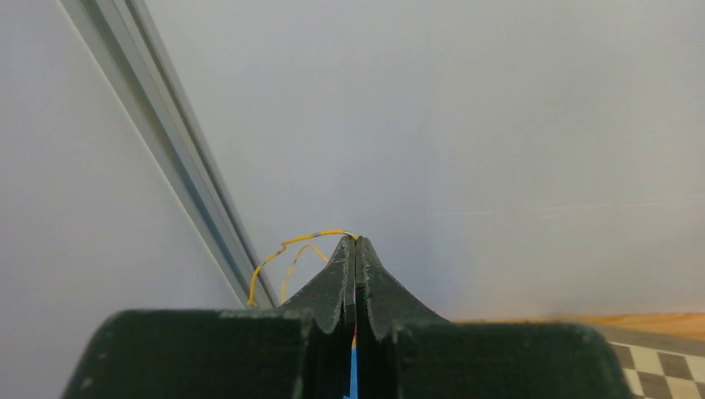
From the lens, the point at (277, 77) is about 26.2 cm away.
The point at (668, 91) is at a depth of 26.8 cm.
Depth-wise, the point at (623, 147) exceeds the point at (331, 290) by 21.4 cm.
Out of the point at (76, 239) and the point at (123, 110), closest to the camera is the point at (76, 239).
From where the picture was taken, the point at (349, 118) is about 28.6 cm away.
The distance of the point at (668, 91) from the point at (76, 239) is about 41.3 cm.
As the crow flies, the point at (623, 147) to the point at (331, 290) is 32.4 cm.
